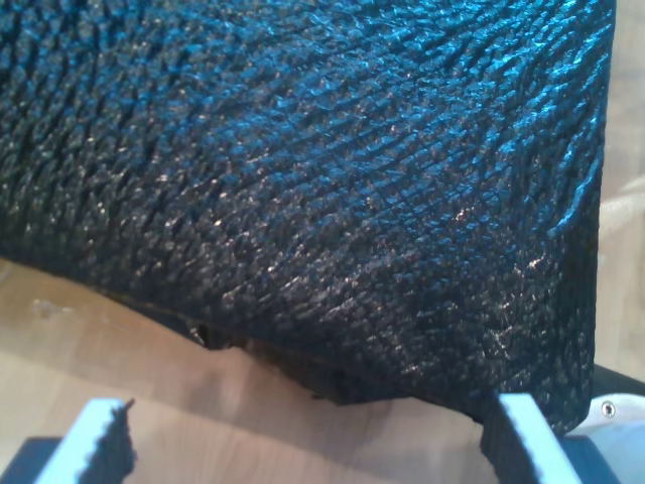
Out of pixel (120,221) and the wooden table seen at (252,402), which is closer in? pixel (120,221)
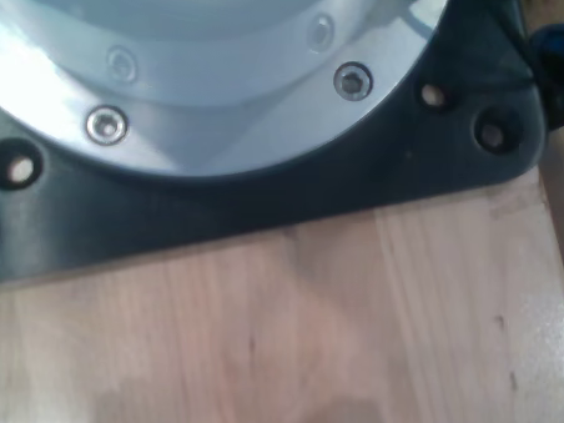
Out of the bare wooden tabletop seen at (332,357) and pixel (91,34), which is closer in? pixel (91,34)
